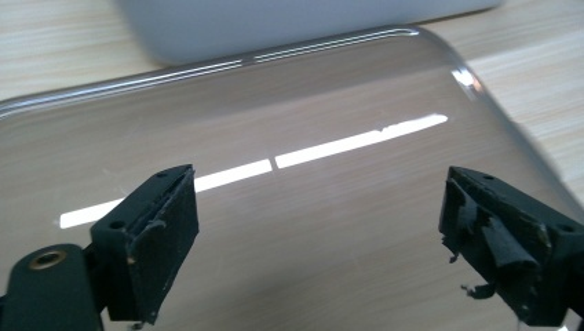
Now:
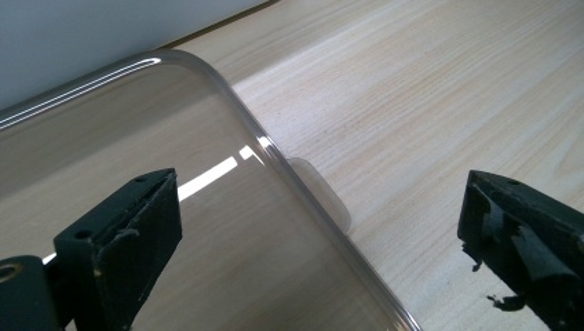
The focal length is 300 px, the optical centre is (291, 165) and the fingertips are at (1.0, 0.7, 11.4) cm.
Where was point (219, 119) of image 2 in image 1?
[447, 84]
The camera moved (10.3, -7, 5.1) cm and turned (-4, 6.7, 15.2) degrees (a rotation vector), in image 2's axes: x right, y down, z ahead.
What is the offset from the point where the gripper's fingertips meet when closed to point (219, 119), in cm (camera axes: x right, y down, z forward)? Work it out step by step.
In image 1: (447, 84)
Lens distortion: small
Corrected for the turn = (447, 84) rotated by (4, -6.7, -15.2) degrees = (380, 33)
Shift in x = 380 - 219 = 161 px
Pixels from centre = 380 - 291 = 89 px
Depth = (focal length × move right - pixels from centre × move ahead) / shift = (300 × 10.3 - 89 × 5.1) / 161 = (3090 - 453.9) / 161 = 2636.1 / 161 = 16.4 cm
Right of the camera = (x - centre x) × depth / focal length = (219 - 291) × 16.4 / 300 = -3.9 cm
Down from the camera = (y - centre y) × depth / focal length = (119 - 165) × 16.4 / 300 = -2.5 cm
Offset = (right, down, depth) - fingertips = (-3.9, -2.5, 16.4) - (1.0, 0.7, 11.4) = (-4.9, -3.2, 5.0) cm
If I closed now, would that point be between the fingertips? no
